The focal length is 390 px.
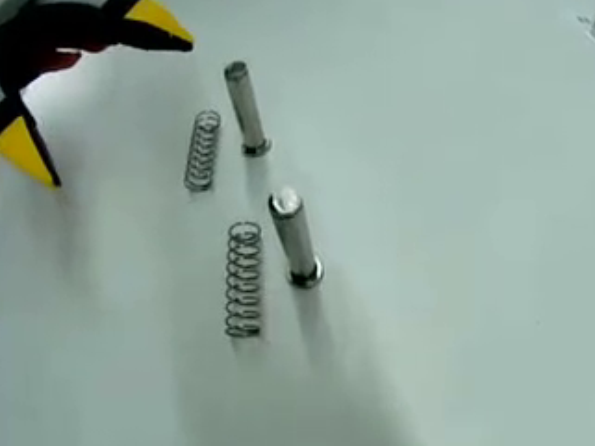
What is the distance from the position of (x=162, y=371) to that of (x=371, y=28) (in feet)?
0.91

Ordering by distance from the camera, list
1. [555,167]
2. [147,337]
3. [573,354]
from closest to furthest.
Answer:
[573,354] < [147,337] < [555,167]

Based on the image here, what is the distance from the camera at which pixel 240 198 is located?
205 millimetres

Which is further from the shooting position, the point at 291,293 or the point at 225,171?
the point at 225,171

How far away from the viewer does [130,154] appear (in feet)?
0.79

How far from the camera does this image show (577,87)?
0.768 feet

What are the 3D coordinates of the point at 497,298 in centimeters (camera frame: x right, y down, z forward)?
(9.0, 3.2, 15.7)

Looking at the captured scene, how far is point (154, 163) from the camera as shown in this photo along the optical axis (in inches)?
9.08

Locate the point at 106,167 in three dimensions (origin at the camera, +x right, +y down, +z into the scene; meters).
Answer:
(-0.128, -0.042, 0.239)

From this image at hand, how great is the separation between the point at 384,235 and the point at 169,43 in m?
0.16

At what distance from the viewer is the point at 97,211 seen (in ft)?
0.72

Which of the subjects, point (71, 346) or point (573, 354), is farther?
point (71, 346)

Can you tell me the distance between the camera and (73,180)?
240 mm

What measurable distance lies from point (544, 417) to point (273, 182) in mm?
174

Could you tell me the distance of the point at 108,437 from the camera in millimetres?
149

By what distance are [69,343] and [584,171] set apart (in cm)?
30.9

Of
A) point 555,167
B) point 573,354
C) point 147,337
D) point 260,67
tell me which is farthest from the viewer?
point 260,67

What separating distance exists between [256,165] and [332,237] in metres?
0.06

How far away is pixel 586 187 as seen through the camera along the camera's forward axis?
0.604ft

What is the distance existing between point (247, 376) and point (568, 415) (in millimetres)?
142

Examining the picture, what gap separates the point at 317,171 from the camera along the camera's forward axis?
0.21 metres

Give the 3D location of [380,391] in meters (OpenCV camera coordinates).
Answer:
(0.032, 0.068, 0.144)

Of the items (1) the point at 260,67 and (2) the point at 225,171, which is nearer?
(2) the point at 225,171
